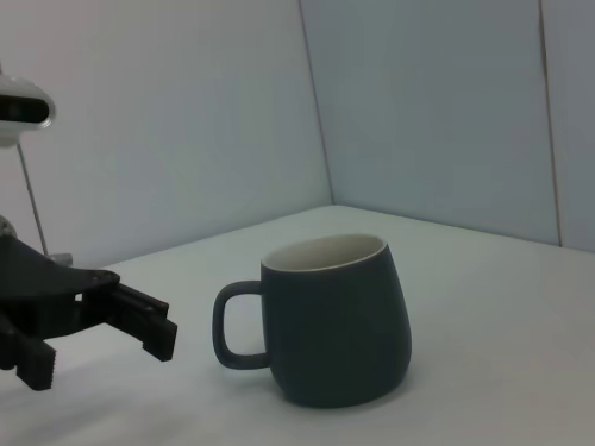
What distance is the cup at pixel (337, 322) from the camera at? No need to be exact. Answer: The depth is 43 cm.
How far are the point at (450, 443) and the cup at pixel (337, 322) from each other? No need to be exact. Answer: Close to 9 cm.
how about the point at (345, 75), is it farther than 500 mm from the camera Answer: Yes
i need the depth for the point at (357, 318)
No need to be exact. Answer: It's roughly 43 cm from the lens.
